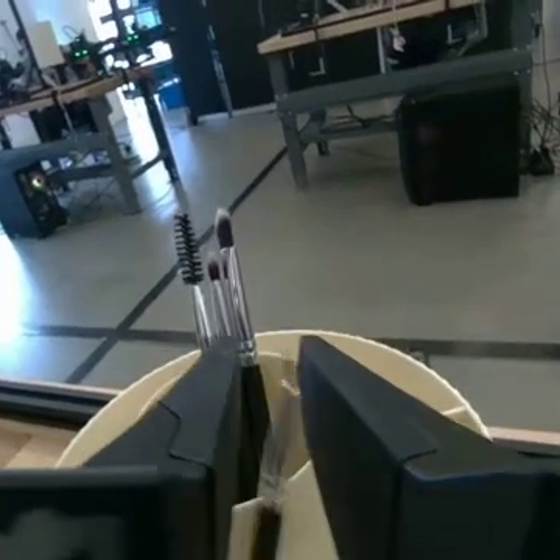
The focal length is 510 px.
Operator: I need to know whether the dark-handled brush located at (254, 394) is less than 1 inch from the hand's fingertips.
Robot: no
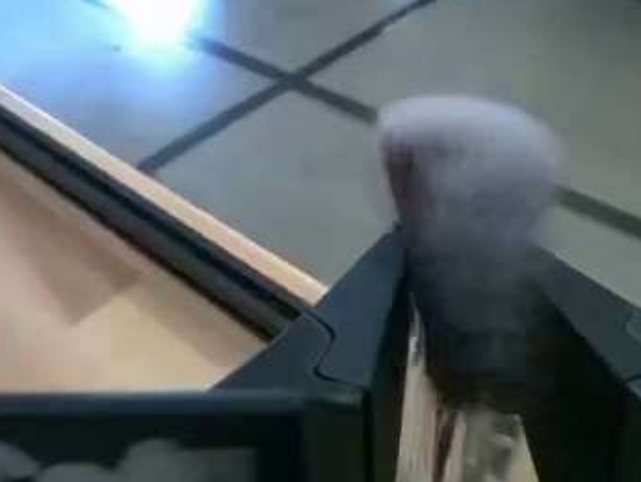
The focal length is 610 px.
Operator: I need to know whether the brush located at (470, 153) is less than 2 inches from the hand's fingertips.
Robot: yes
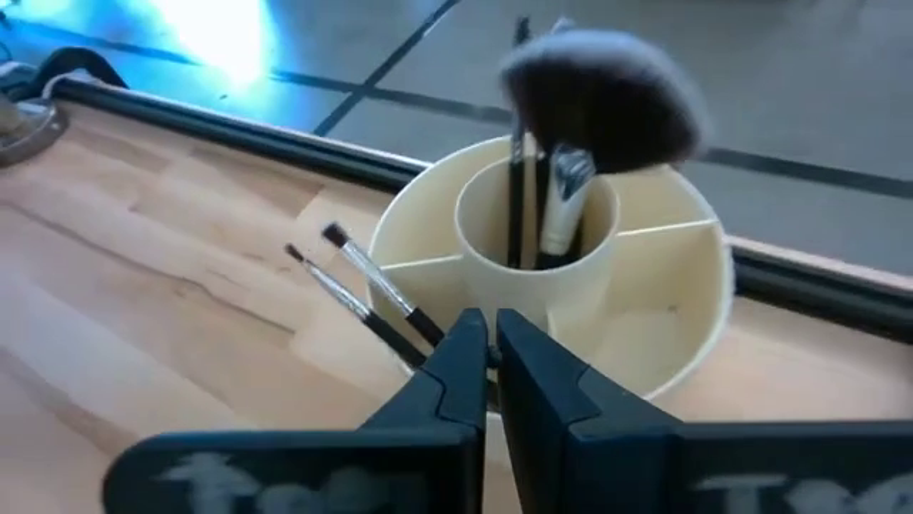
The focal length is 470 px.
Operator: I need to know whether the brush located at (601, 92) is less than 2 inches from the hand's fingertips.
Robot: no
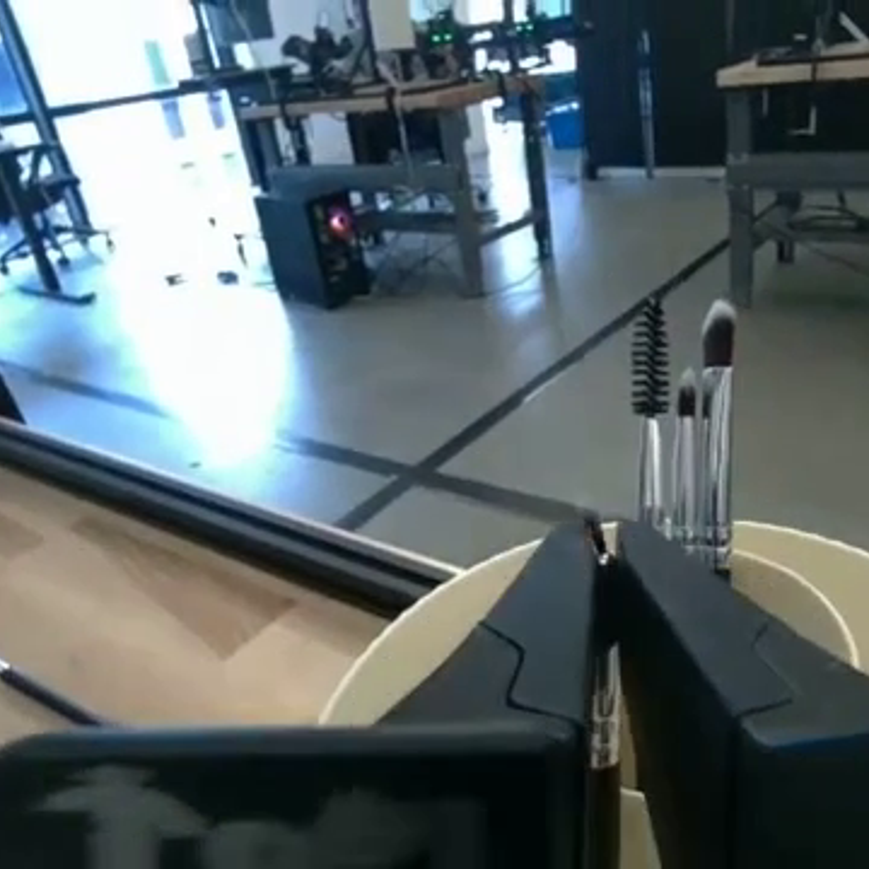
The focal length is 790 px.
Operator: I need to know whether the silver ferrule located at (650, 479) is less than 4.6 inches from the hand's fingertips.
Robot: yes
